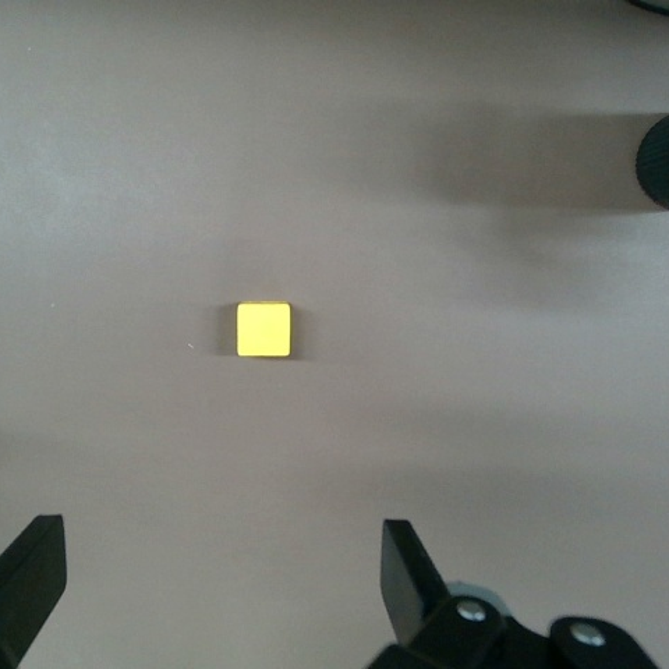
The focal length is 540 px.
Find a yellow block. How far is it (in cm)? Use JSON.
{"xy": [262, 321], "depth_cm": 51.2}
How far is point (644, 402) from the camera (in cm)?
56.8
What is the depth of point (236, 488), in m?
0.585
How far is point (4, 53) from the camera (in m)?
0.533
